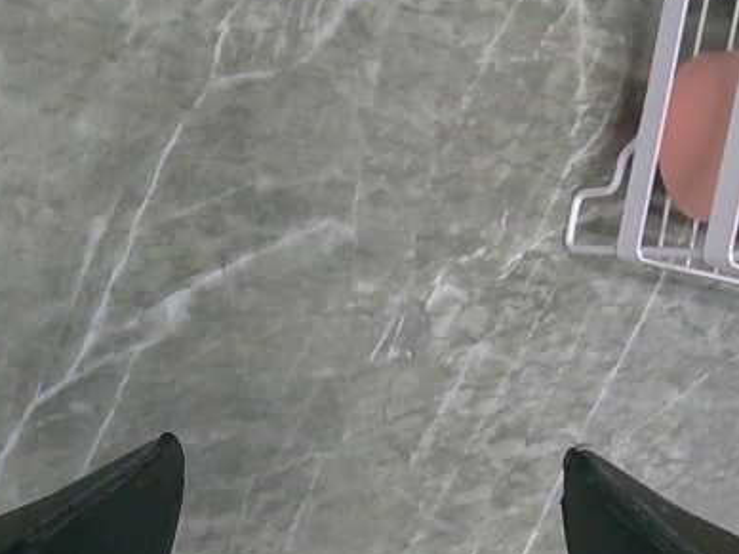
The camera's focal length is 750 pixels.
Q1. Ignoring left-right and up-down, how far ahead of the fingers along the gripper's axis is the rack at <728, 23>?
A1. Approx. 37.7 cm

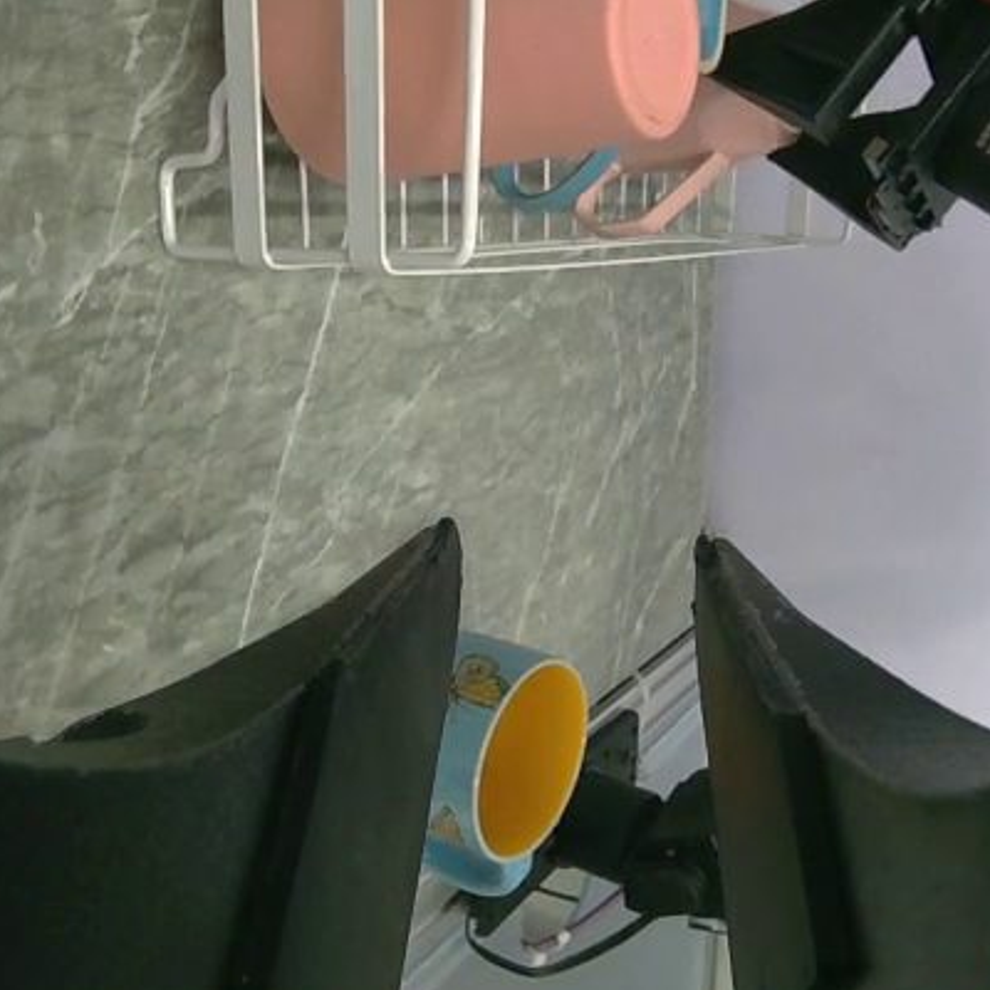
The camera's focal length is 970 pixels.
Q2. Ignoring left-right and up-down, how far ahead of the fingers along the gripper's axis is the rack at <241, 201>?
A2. Approx. 17.8 cm

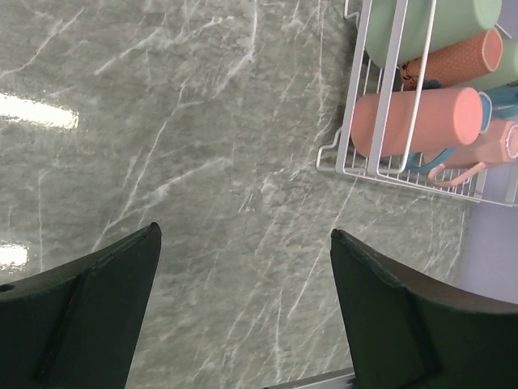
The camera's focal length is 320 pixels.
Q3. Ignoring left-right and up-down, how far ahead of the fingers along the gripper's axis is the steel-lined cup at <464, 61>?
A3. Approx. 30.8 cm

